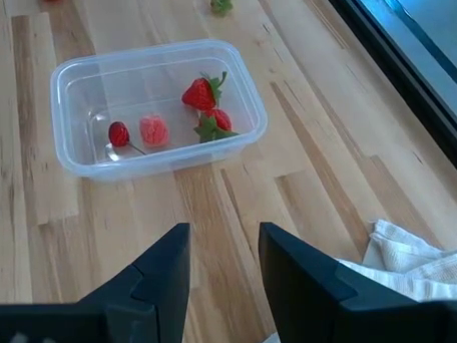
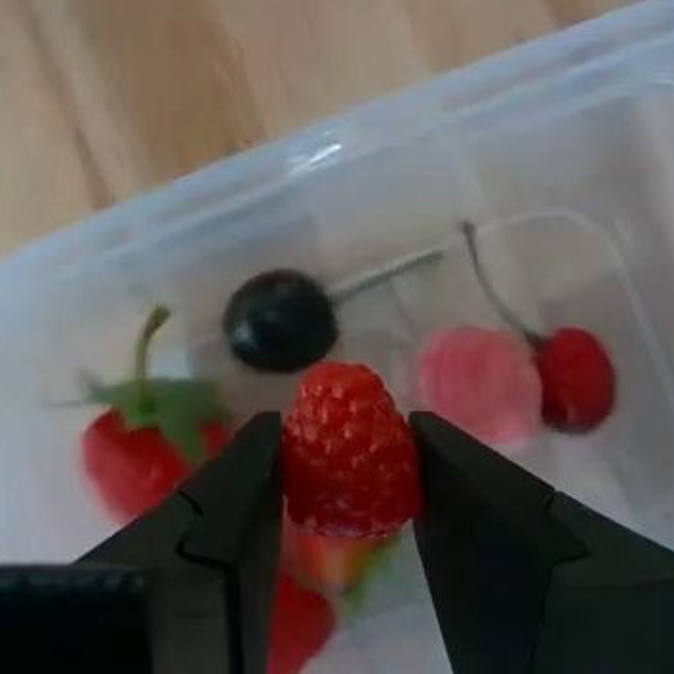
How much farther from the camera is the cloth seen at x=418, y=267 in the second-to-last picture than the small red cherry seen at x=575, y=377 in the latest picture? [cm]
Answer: 11.7
